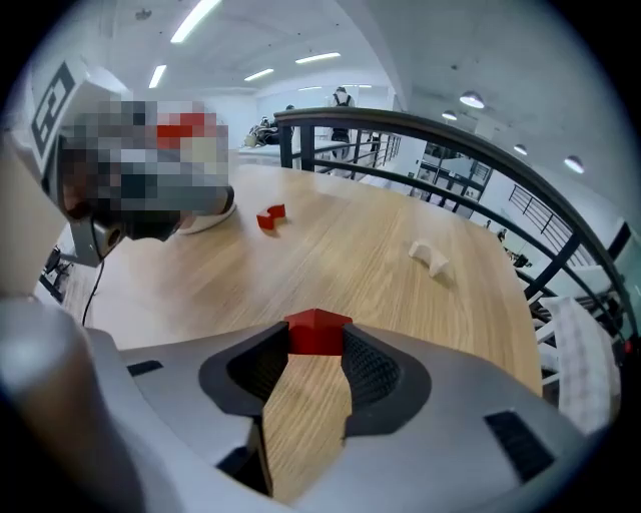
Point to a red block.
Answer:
[316, 326]

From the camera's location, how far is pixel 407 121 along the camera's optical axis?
15.23 inches

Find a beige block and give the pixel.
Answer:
(429, 257)

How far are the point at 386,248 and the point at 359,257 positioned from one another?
2.36 inches

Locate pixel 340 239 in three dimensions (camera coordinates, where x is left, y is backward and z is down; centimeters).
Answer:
(-4.3, -27.7, -2.1)

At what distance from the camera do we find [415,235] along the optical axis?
294mm

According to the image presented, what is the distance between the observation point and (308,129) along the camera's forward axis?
590 mm

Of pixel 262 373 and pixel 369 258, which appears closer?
pixel 262 373

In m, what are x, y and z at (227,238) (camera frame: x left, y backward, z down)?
(0.177, -0.275, -0.024)

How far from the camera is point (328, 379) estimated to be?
0.410ft

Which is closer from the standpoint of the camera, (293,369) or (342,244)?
(293,369)

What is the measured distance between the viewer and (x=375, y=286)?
205 mm

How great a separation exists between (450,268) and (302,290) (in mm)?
270

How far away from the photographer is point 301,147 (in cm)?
66.4

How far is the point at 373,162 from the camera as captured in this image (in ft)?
8.38

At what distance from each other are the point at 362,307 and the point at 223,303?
18.3 centimetres

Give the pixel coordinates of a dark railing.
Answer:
[482, 161]

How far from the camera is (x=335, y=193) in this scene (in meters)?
0.43

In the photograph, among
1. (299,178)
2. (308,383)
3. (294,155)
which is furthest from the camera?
(294,155)

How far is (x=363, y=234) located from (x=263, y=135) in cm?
170.8
